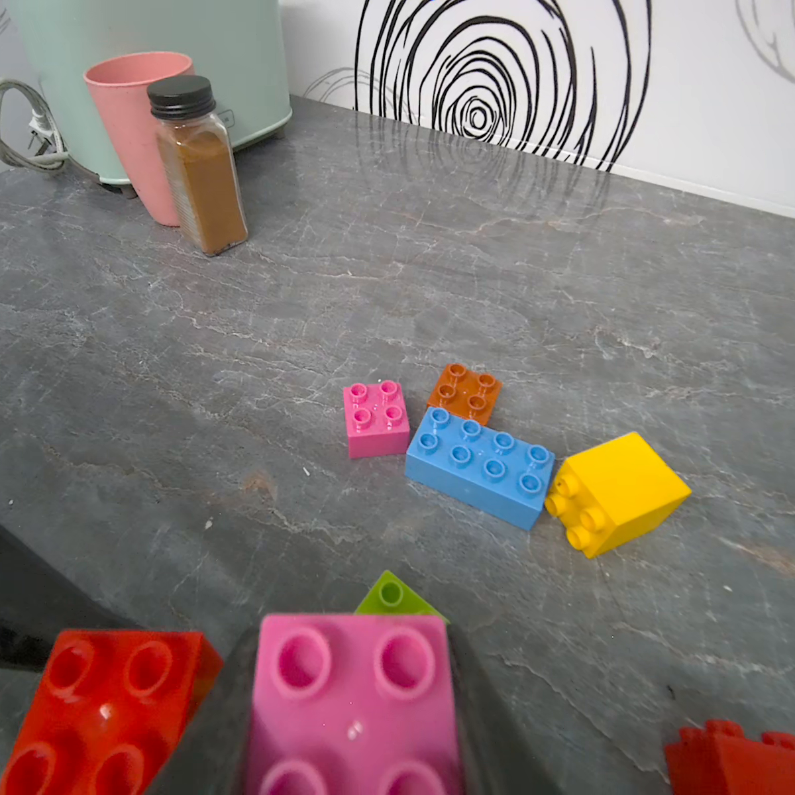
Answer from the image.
From the fingertips, the nearer of the long blue brick near column 466, row 459 and the pink square brick near column 351, row 686 is the pink square brick.
With respect to the fingers, the yellow brick near column 616, row 492 is located on the right.
The forward distance from the fingertips along the tool axis to the yellow brick near column 616, row 492 is 3.4 inches.
